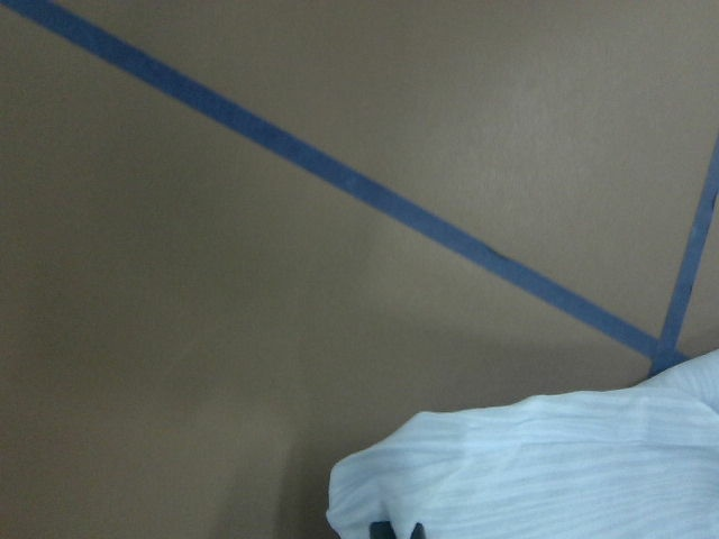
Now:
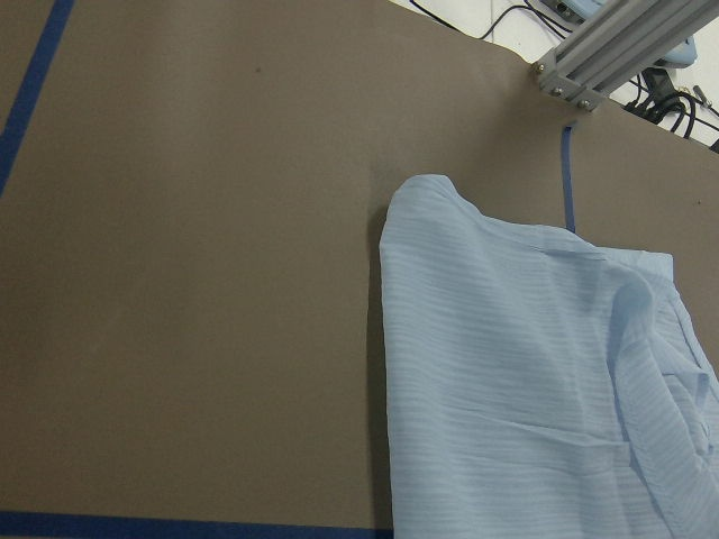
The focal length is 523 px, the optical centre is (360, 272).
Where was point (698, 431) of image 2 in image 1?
out of view
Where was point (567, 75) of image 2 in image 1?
out of view
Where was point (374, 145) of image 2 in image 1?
out of view
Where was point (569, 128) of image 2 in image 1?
out of view
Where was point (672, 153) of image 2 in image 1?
out of view
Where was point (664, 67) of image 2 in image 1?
out of view
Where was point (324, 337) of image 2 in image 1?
out of view
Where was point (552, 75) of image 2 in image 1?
out of view
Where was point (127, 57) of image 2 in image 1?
out of view
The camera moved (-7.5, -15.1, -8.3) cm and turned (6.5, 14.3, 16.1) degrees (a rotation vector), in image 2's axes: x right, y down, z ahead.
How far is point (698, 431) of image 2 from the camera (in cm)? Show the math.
Match in image 1: out of view, so can't triangulate
Depth ≈ 42.6 cm
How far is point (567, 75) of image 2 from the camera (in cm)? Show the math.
Match in image 1: out of view, so can't triangulate
Depth ≈ 46.3 cm
